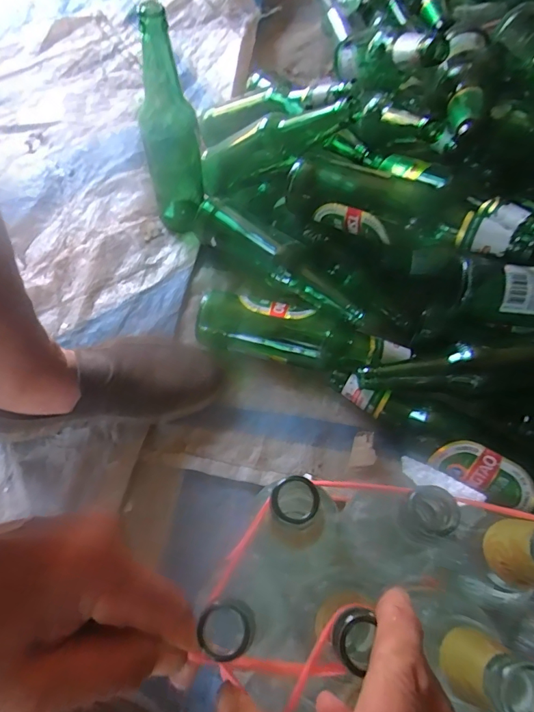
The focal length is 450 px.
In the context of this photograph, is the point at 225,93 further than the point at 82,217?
Yes

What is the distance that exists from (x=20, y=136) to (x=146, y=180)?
0.820ft

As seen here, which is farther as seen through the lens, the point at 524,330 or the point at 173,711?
the point at 524,330

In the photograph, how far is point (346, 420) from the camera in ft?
1.638

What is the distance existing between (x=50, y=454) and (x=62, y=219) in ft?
1.135

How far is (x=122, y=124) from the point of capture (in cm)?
72.7

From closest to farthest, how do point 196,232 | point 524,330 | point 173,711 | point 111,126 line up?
point 173,711, point 524,330, point 196,232, point 111,126

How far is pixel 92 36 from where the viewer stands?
86.1 cm

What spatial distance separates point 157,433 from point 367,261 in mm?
328

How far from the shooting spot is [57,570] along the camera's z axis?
0.180 m

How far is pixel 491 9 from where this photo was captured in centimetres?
74.7

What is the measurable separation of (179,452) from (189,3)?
810 mm

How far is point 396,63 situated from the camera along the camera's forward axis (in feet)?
1.736

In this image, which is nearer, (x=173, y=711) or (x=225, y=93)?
(x=173, y=711)

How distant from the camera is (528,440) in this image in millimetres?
420

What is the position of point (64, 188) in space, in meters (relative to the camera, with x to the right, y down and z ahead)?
(-0.307, -0.253, 0.676)

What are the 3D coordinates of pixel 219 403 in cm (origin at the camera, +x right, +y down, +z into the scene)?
(-5.6, 5.6, 52.4)

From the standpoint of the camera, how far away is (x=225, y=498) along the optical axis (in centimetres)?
49.5

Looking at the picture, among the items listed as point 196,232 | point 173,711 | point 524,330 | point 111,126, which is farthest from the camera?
point 111,126

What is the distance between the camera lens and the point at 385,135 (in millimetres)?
565

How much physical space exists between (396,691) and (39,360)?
0.380 metres

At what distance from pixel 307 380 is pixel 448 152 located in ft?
1.090

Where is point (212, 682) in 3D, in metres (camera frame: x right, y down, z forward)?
(-0.050, 0.297, 0.402)
